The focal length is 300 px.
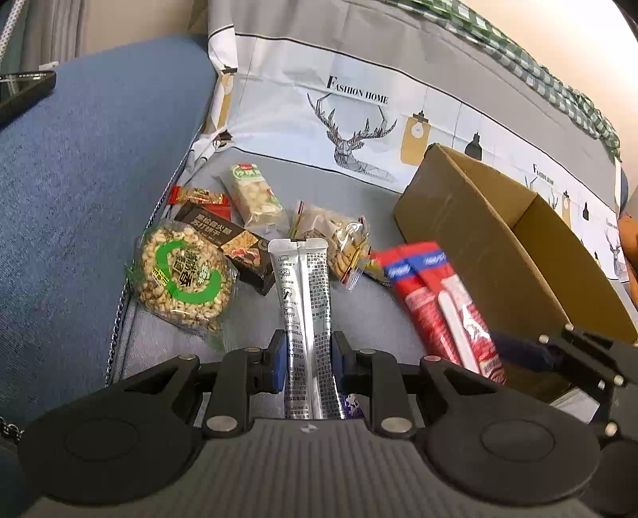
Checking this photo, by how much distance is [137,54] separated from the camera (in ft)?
0.61

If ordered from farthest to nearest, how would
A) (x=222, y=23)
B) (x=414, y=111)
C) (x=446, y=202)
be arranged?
(x=414, y=111), (x=222, y=23), (x=446, y=202)

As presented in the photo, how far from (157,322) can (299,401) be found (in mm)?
122

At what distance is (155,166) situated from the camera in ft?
0.79

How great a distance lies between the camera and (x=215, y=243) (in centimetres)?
24.3

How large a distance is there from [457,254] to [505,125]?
1.921 ft

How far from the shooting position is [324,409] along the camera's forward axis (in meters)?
0.12

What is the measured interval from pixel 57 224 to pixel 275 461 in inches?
5.16

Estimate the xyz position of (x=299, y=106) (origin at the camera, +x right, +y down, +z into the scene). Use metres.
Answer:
(-0.022, -0.312, 0.519)

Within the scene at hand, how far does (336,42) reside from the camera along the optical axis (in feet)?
1.54

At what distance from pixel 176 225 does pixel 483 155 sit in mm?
707

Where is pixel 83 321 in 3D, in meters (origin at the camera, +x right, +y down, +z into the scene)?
(-0.126, 0.030, 0.127)

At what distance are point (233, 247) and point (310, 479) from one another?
0.22 metres

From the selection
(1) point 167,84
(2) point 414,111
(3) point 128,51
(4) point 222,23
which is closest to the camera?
(3) point 128,51

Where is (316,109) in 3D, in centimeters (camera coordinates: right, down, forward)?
(1.1, -31.2, 52.8)

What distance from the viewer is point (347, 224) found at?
278 mm

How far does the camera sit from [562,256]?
0.38 m

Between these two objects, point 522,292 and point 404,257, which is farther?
point 522,292

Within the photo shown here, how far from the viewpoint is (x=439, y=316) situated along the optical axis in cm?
15.1

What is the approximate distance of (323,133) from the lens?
0.54 m

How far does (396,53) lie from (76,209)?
2.110ft

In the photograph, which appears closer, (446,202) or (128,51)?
(128,51)

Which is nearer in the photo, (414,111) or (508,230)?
(508,230)
